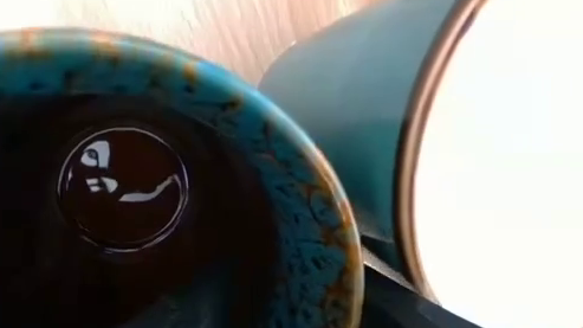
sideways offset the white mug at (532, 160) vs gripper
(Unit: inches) 2.3 inches right
